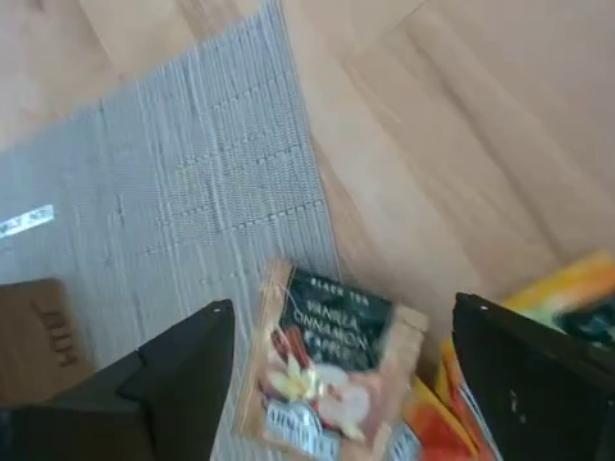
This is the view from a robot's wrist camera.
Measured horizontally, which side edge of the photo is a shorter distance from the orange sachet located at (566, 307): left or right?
right
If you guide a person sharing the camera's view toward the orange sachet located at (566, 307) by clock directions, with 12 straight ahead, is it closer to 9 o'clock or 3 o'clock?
3 o'clock
